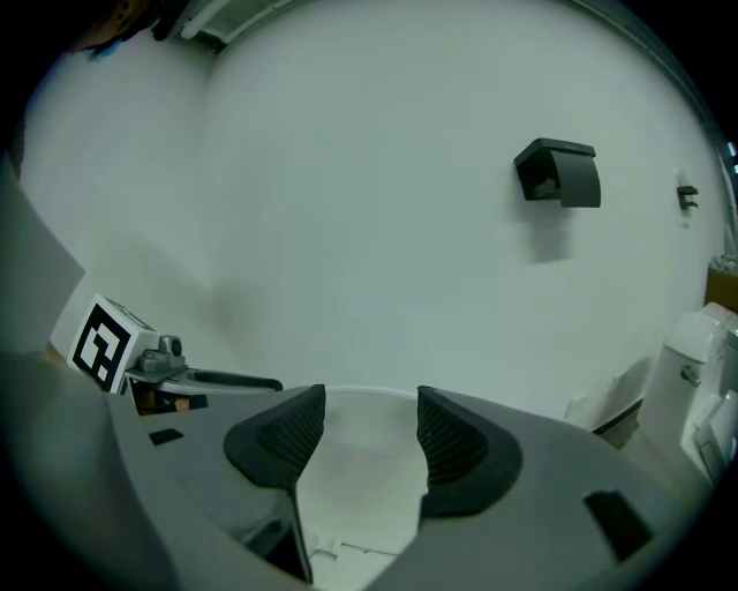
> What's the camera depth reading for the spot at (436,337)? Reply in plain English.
39.5 centimeters.
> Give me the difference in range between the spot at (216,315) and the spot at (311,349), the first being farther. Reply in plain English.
About 9.1 centimeters further away.
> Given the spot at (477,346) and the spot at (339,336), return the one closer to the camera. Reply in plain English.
The spot at (477,346) is nearer.
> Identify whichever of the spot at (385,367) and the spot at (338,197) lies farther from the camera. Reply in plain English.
The spot at (385,367) is more distant.
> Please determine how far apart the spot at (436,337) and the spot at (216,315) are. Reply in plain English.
Just about 81.4 centimeters.
